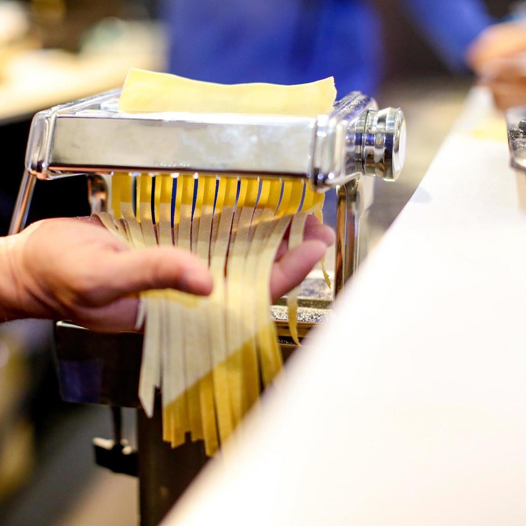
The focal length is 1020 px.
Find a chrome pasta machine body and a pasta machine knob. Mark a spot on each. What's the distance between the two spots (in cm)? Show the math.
Chrome pasta machine body: pixel (221, 151), depth: about 57.8 cm
Pasta machine knob: pixel (377, 144), depth: about 59.7 cm
Gap across the image: about 9.2 cm
Depth gap = 59.7 - 57.8 = 1.9 cm
Distance = sqrt(gap across the image^2 + depth gap^2) = sqrt(9.2^2 + 1.9^2) = 9.4 cm
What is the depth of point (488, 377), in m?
0.456
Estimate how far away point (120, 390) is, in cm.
66.4
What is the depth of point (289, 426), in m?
0.439
